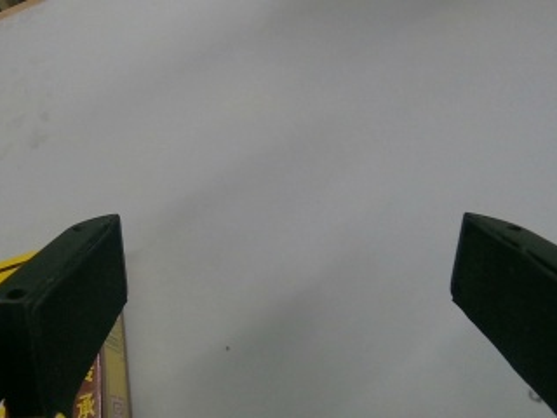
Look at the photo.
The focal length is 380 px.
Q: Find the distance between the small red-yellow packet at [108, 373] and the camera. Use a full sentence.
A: Looking through the camera, the small red-yellow packet at [108, 373] is about 13.2 centimetres away.
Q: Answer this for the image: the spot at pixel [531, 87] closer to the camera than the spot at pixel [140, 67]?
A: yes
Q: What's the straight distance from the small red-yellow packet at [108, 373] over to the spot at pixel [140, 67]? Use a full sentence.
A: The small red-yellow packet at [108, 373] and the spot at pixel [140, 67] are 20.0 centimetres apart.
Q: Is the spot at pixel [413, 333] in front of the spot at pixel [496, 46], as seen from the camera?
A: yes
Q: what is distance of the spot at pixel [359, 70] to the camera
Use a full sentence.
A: The distance between the camera and the spot at pixel [359, 70] comes out to 22.7 centimetres.
